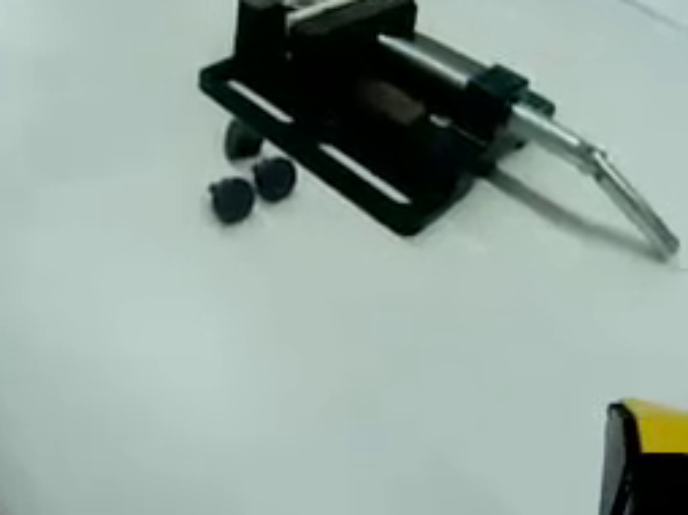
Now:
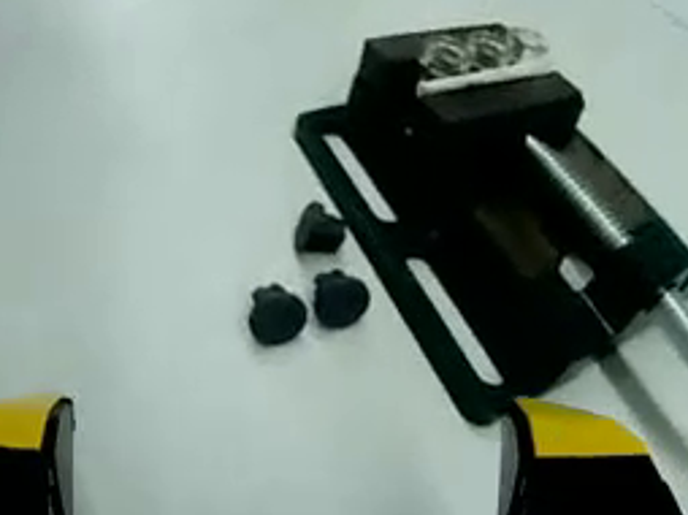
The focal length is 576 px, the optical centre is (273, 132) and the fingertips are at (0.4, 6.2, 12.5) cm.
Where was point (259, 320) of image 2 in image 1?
[219, 202]
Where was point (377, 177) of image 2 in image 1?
[273, 98]
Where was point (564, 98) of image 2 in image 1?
[401, 5]
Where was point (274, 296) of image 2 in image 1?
[227, 184]
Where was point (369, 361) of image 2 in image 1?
[309, 214]
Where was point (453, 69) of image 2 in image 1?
[310, 1]
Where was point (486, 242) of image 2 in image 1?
[369, 110]
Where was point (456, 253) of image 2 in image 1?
[350, 128]
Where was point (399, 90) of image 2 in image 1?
[273, 29]
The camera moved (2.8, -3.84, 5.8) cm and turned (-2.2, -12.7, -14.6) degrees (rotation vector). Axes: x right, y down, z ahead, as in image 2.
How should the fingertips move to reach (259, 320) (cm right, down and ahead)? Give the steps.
Match in image 1: (219, 202)
Lens distortion: small
Corrected for the turn = (219, 202) rotated by (2.2, 12.7, 14.6) degrees = (333, 180)
Disparity in y = 180 - 320 = -140 px
Pixels from centre = 180 - 132 = 48 px
Depth = (focal length · move down - pixels from centre · move ahead) / disparity = (576 · (-3.84) - 48 · 5.8) / (-140) = (-2211.84 - 278.4) / (-140) = -2490.24 / (-140) = 17.8 cm
Right of the camera ≈ -0.5 cm
Down from the camera ≈ 6.0 cm
From the fingertips = (right, down, depth) - fingertips = (-0.5, 6.0, 17.8) - (0.4, 6.2, 12.5) = (-0.9, -0.2, 5.3) cm
Between the fingers? no
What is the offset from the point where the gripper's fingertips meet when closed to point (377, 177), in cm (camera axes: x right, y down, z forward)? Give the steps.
Match in image 1: (273, 98)
Lens distortion: small
Corrected for the turn = (273, 98) rotated by (2.2, 12.7, 14.6) degrees = (413, 92)
Disparity in y = 92 - 177 = -85 px
Pixels from centre = 92 - 132 = -40 px
Depth = (focal length · move down - pixels from centre · move ahead) / disparity = (576 · (-3.84) - (-40) · 5.8) / (-85) = (-2211.84 - (-232)) / (-85) = -1979.84 / (-85) = 23.3 cm
Right of the camera = (x - centre x) · depth / focal length = (377 - 273) · 23.3 / 576 = 4.2 cm
Down from the camera = (y - centre y) · depth / focal length = (177 - 132) · 23.3 / 576 = 1.8 cm
From the fingertips = (right, down, depth) - fingertips = (4.2, 1.8, 23.3) - (0.4, 6.2, 12.5) = (3.8, -4.4, 10.8) cm
Between the fingers? no
